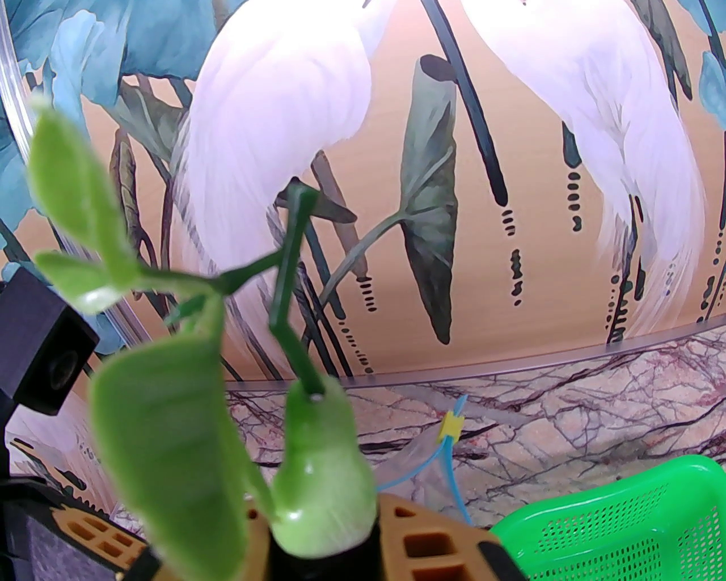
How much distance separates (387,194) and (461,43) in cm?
18.6

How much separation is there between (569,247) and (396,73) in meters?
0.276

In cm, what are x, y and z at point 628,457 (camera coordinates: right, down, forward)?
(33.9, 18.4, 28.5)

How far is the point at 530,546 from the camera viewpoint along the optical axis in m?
0.236

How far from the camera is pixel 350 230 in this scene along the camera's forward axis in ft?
1.428

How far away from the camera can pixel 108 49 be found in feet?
1.115

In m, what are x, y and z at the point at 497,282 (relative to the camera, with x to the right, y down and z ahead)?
(0.206, -0.014, 0.431)

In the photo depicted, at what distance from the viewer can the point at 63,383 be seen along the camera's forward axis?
0.384ft

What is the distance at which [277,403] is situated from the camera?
55.9 centimetres

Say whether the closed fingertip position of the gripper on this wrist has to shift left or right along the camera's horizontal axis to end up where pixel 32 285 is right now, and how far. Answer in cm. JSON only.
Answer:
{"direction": "left", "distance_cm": 10.6}

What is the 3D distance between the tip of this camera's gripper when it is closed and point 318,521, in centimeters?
2.8

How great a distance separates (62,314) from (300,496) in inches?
3.84

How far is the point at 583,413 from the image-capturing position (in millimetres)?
362

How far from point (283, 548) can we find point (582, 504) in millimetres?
280

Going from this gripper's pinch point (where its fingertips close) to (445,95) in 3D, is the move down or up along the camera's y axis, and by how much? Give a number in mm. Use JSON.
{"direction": "up", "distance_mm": 242}

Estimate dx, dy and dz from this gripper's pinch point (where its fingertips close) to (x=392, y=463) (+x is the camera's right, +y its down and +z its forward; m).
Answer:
(0.074, 0.151, 0.326)

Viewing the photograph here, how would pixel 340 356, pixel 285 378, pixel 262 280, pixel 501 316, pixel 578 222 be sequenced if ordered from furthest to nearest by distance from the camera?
pixel 285 378 > pixel 340 356 > pixel 262 280 > pixel 501 316 > pixel 578 222

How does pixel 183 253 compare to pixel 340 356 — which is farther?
pixel 340 356

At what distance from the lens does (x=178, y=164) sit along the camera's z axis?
1.402 ft

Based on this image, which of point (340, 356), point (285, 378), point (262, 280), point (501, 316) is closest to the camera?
point (501, 316)

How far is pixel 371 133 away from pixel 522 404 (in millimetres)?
364

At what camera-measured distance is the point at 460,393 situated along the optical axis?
467 mm

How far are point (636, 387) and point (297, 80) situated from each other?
0.545 meters

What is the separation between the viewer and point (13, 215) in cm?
41.9

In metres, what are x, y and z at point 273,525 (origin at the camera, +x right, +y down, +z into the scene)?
(-0.011, 0.047, 0.066)

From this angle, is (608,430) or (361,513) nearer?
(361,513)

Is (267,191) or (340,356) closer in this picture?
(267,191)
